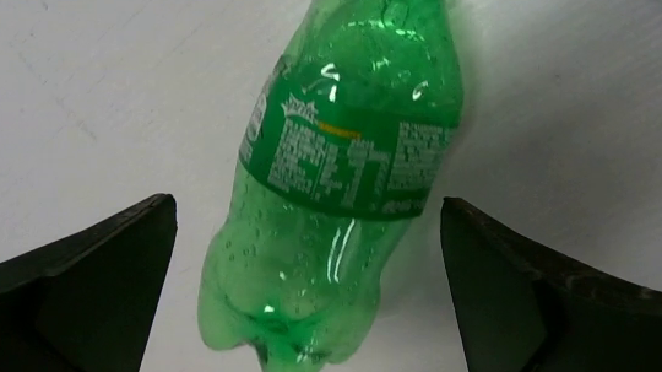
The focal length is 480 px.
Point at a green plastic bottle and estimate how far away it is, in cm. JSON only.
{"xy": [354, 118], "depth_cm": 12.4}
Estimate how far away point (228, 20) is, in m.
0.188
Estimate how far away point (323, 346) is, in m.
0.156
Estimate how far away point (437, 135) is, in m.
0.139
